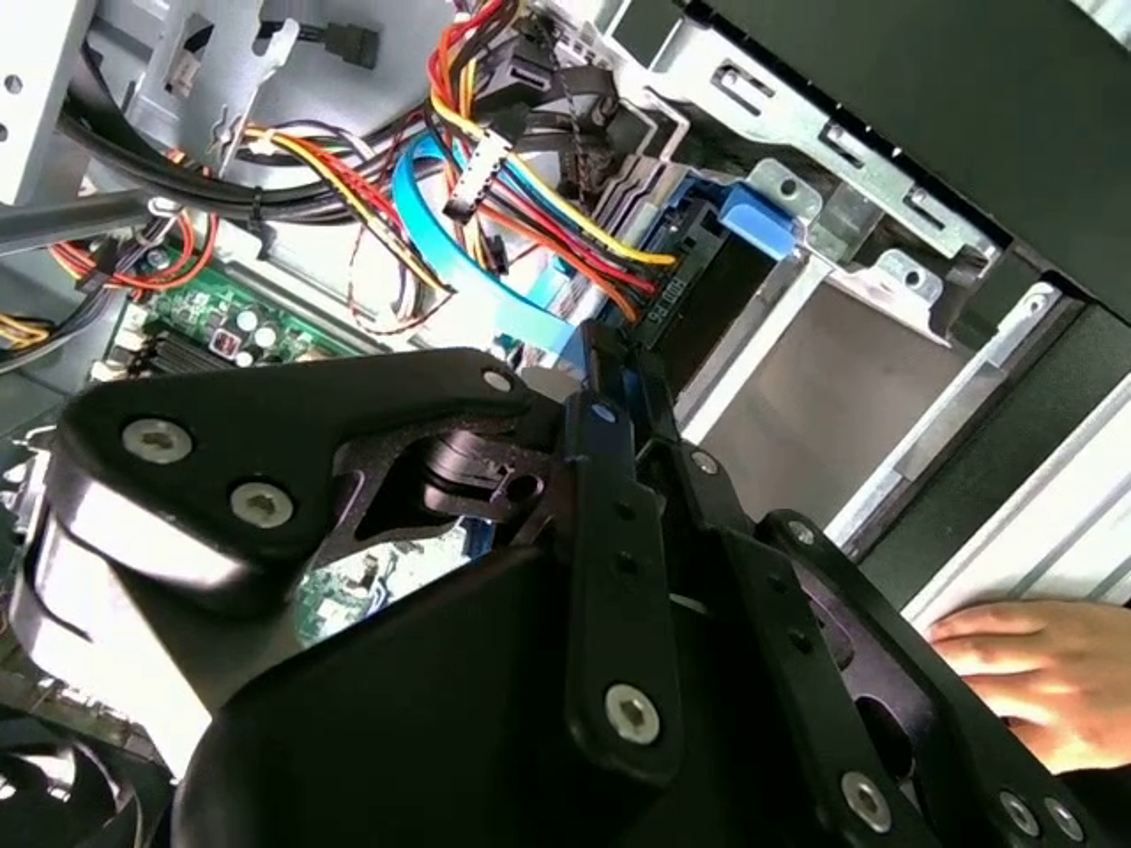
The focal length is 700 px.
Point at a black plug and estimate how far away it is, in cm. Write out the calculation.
Pixel: (350, 43)
Edges: (323, 37), (377, 51)
Apparent size = √((377 - 323)² + (51 - 37)²) = 56 px
True size ≈ 2.0 cm
Depth = focal length · true size / apparent size = 700 · 2.0 / 56 = 25.0 cm
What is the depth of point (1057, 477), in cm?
35.7
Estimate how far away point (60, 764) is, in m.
0.32
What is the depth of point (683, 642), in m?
0.09
